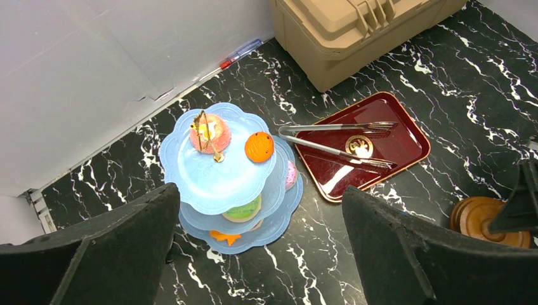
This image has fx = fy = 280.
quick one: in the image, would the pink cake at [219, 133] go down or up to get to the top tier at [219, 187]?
down
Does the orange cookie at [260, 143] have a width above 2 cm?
yep
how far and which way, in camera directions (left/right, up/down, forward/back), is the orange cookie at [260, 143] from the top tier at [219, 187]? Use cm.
5.4 cm to the right; 5.8 cm up; 1.4 cm forward
